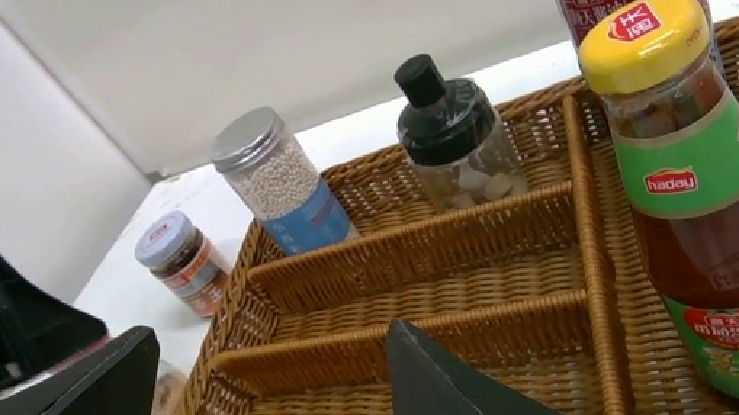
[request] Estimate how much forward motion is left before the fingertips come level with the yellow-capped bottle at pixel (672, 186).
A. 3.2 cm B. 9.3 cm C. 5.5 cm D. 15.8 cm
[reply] C. 5.5 cm
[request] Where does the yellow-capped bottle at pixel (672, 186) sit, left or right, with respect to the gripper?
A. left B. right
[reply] B. right
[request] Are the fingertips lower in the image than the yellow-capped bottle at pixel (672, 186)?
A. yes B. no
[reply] A. yes
